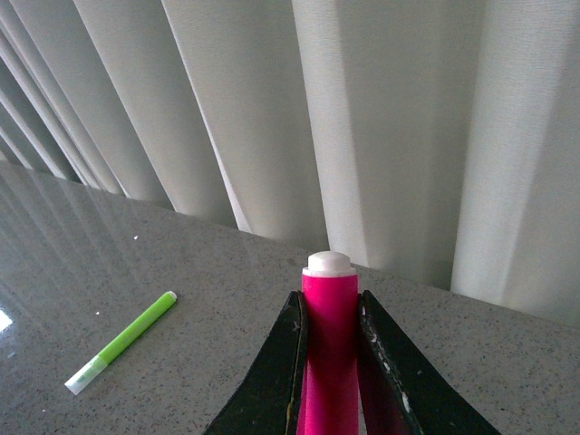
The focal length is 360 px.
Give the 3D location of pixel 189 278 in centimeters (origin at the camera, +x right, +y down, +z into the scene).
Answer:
(-12.9, 7.3, 46.4)

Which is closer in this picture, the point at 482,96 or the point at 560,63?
the point at 560,63

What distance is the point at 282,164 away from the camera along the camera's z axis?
430 millimetres

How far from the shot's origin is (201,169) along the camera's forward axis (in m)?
0.516

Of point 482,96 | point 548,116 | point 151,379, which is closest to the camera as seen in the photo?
point 548,116

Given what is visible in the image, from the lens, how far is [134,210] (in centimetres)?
64.8

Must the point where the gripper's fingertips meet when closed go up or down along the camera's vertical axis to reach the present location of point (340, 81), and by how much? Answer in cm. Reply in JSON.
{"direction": "up", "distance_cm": 13.1}

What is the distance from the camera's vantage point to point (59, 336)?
427mm

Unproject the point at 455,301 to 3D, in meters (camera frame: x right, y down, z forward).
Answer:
(0.163, 0.079, 0.355)

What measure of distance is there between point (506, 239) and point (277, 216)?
273 millimetres

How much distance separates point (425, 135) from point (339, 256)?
0.929 ft

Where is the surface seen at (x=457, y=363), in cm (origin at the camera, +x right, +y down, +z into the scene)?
(14.2, 12.1, 30.4)

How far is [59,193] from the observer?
31.25 inches

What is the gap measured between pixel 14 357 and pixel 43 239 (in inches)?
11.00

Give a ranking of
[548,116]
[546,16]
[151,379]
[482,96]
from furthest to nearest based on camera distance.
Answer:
[151,379] > [482,96] > [548,116] > [546,16]

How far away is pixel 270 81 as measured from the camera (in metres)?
0.357

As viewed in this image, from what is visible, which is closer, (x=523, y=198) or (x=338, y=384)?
(x=338, y=384)

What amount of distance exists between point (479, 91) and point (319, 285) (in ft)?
0.767

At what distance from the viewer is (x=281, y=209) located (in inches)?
18.82

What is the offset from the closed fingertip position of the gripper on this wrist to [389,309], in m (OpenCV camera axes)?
(0.092, 0.066, 0.264)

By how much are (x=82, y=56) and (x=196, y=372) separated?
0.430 m

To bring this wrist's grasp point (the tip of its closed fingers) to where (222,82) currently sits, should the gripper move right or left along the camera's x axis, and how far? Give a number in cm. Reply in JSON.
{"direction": "left", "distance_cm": 7.5}

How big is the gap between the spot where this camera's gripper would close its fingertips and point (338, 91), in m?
0.223

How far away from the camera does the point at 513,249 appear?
0.959 ft

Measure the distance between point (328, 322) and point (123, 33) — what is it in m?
0.429

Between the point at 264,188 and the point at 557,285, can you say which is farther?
the point at 264,188

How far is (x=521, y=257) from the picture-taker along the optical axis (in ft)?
0.978
